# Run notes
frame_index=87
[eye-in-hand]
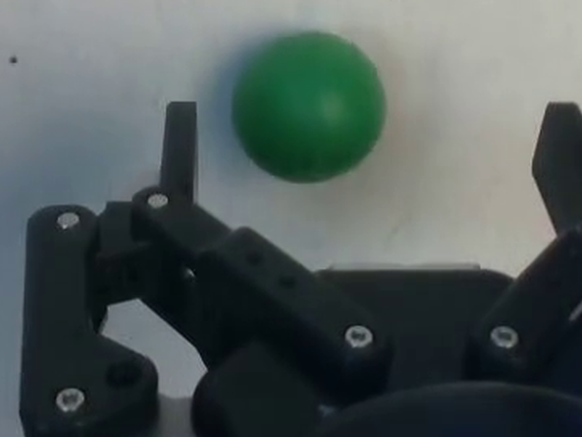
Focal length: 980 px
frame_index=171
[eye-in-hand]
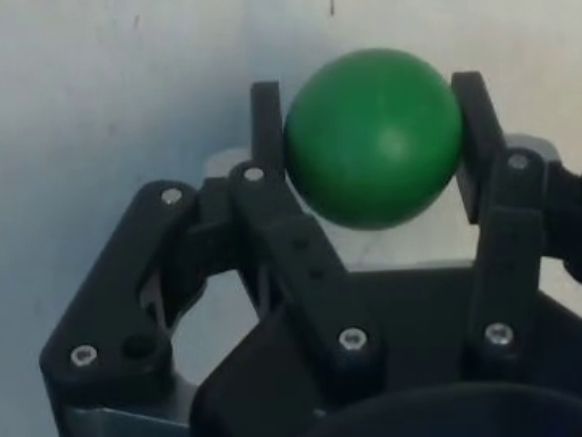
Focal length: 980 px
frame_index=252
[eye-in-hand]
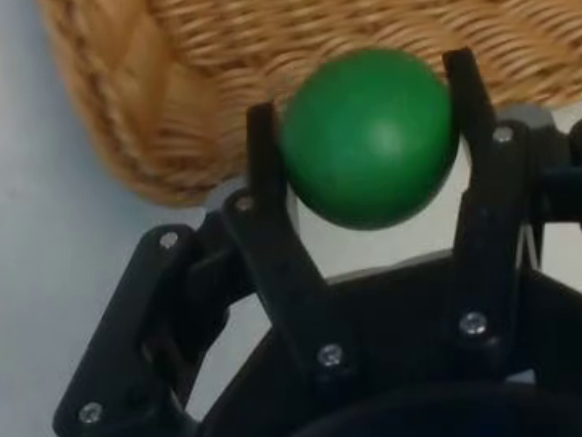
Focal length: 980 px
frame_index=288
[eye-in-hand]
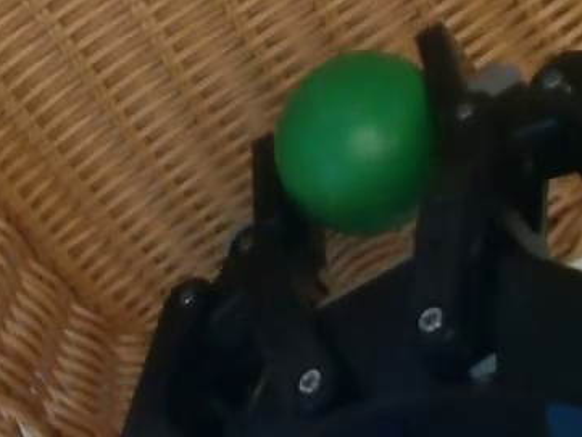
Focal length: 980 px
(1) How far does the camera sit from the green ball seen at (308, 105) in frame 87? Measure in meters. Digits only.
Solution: 0.267
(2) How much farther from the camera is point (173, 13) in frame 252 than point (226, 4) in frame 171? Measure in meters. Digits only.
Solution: 0.065
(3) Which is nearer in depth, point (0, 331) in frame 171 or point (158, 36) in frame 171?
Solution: point (158, 36) in frame 171
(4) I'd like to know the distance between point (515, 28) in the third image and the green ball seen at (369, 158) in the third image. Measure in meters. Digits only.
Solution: 0.190
